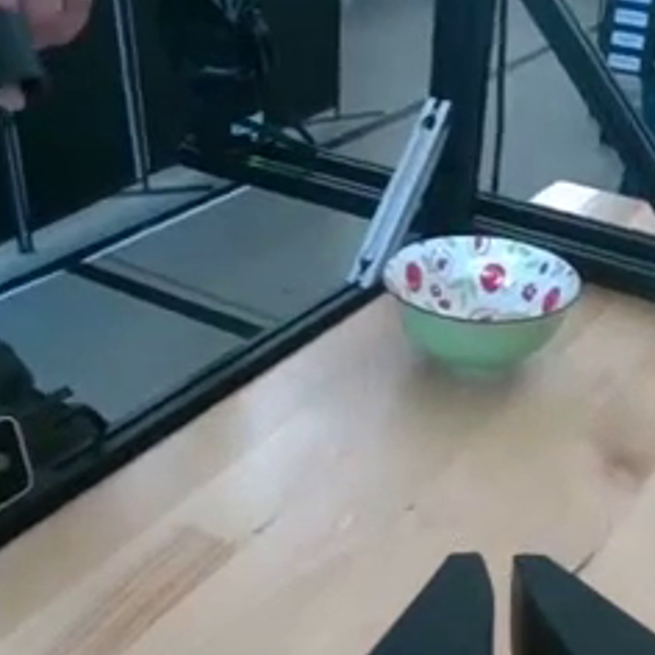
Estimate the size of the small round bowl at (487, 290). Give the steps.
Physical size ≈ 11.9 cm
Opposite edges: (401, 305), (570, 305)
Size in the image = 570 - 401 = 169 px
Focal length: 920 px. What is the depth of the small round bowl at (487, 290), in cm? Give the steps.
Distance from the camera = focal length × physical size / size in the image = 920 × 11.9 / 169 = 64.8 cm
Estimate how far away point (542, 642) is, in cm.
8.0
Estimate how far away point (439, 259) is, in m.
0.674
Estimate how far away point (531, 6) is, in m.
0.719
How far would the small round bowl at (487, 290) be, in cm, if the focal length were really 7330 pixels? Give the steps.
Distance from the camera = focal length × physical size / size in the image = 7330 × 11.9 / 169 = 516.1 cm
